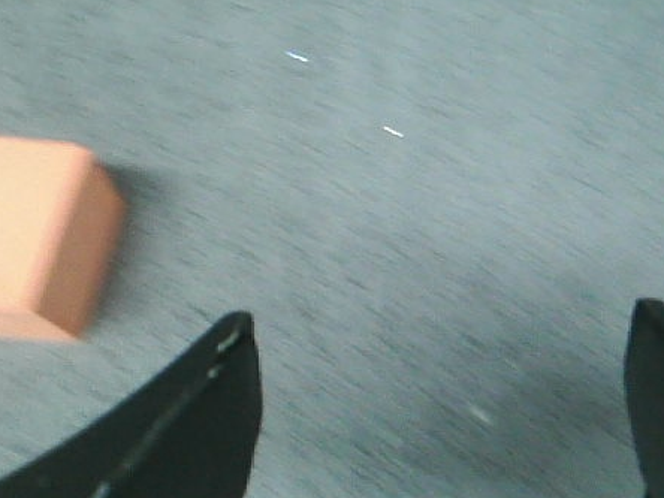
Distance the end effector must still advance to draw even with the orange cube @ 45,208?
About 14 cm

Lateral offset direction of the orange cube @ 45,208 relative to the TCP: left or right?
Left

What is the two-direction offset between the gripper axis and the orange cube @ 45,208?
Left by 14 cm, down by 4 cm

